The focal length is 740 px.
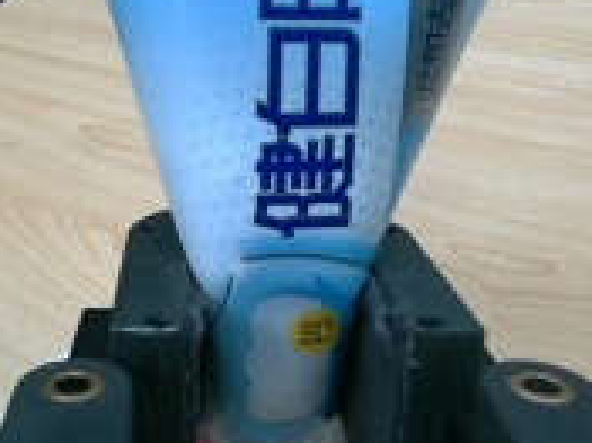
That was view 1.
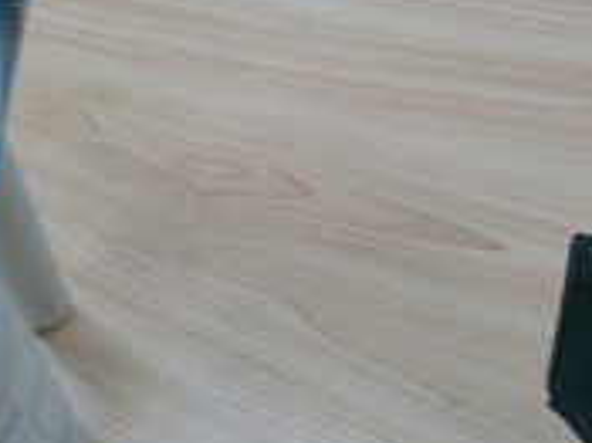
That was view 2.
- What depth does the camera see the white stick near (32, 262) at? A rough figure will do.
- ~223 mm
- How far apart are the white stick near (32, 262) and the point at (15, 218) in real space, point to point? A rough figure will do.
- ~21 mm
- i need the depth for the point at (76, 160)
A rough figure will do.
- ~302 mm
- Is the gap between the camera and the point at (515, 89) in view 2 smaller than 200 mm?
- no
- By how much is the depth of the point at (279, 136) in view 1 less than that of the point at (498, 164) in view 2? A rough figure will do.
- 215 mm
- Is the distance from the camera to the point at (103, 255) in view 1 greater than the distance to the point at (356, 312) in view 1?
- yes
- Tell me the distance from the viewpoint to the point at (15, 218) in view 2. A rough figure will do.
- ~207 mm
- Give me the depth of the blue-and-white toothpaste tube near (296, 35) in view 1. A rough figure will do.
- ~74 mm
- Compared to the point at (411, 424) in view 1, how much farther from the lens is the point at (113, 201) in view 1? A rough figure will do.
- ~241 mm
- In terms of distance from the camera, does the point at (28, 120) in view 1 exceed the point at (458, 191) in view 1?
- yes
